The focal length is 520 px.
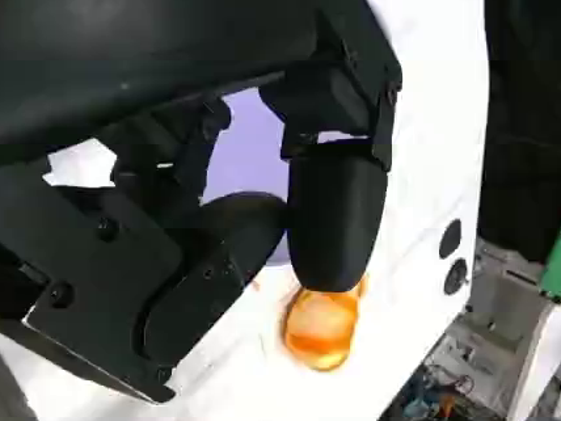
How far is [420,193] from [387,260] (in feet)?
0.272

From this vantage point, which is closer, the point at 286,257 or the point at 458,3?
the point at 286,257

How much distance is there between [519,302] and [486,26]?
2.193 meters

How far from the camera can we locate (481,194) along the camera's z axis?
1.045m

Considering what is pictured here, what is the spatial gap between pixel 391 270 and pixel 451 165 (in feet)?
0.481

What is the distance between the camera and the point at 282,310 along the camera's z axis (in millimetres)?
445

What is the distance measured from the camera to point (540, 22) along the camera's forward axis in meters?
0.812

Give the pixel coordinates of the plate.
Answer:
(235,133)

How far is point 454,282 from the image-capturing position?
730mm

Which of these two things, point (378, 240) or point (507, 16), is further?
point (507, 16)

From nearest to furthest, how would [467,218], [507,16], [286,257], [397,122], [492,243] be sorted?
[286,257] < [397,122] < [467,218] < [507,16] < [492,243]

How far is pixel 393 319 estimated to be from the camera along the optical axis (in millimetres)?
623

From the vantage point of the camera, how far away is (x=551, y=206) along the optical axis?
3.109ft

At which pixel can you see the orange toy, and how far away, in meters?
(323, 327), 0.441 meters

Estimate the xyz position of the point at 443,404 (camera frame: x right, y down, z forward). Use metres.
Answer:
(0.883, 1.054, 2.764)

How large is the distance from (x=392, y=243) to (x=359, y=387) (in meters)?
0.188

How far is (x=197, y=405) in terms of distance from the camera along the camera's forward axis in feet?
1.327

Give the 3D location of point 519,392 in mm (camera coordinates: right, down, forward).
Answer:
(594, 456, 1251)

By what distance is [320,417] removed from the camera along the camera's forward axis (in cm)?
56.4
